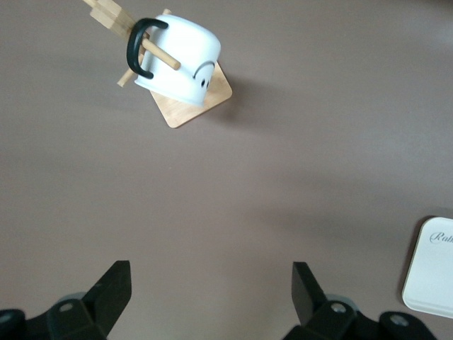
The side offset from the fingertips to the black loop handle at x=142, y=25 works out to 8.1 centimeters left.
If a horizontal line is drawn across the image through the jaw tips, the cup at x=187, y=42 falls above it.
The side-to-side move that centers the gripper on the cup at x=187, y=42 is 3.6 centimeters left.
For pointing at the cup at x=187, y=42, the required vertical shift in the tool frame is up.
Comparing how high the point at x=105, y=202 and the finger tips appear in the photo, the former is higher.
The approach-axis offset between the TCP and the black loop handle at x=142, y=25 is 14.2 centimeters.
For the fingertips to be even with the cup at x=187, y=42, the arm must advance 16.1 centimeters.
